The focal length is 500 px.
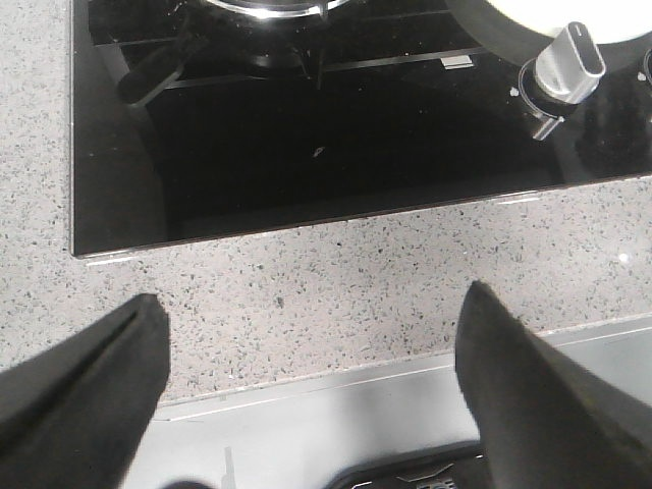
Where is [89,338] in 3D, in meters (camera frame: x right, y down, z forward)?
(-0.040, 0.020, 0.084)

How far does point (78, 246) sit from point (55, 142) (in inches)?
2.88

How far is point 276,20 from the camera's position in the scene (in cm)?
34.8

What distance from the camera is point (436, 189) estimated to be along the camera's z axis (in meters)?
0.307

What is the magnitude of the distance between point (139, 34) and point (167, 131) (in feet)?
0.263

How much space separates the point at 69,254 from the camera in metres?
0.283

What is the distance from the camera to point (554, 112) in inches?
13.05

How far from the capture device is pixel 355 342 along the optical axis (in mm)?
273

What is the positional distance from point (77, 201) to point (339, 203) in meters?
0.152

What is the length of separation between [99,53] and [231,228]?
0.154 m

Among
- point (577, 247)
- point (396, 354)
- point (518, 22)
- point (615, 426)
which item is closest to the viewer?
point (615, 426)

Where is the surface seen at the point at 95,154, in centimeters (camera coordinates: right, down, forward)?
(-14.0, -4.1, 30.3)

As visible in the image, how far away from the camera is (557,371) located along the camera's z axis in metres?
0.079

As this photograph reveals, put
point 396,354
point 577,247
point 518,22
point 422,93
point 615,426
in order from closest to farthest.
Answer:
point 615,426 < point 396,354 < point 577,247 < point 422,93 < point 518,22

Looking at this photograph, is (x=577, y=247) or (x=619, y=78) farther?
(x=619, y=78)

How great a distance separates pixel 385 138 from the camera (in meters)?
0.319

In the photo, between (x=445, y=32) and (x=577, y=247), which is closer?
(x=577, y=247)

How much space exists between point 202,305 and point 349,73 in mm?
178

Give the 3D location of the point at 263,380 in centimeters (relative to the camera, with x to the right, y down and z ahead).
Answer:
(-3.3, 8.4, 26.4)

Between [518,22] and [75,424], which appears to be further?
[518,22]

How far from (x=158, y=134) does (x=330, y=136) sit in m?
0.107

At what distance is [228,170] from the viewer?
0.303 m

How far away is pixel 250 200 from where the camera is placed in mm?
297
